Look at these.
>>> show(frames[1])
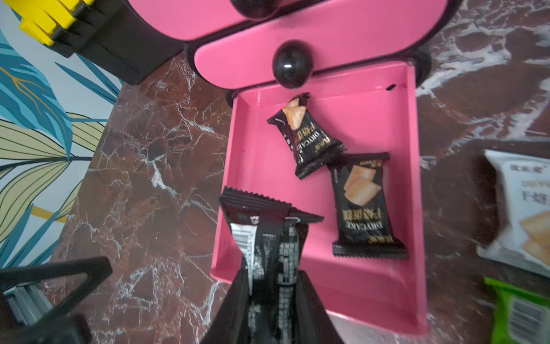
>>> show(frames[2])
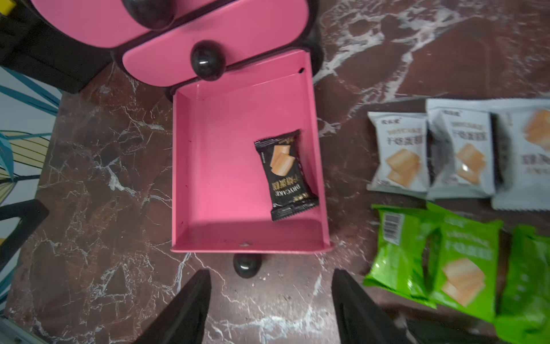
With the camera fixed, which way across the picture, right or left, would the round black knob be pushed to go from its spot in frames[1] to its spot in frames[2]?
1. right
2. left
2
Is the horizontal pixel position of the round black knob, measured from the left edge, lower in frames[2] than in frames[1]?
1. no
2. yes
2
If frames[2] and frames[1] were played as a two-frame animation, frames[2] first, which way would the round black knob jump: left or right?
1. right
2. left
1
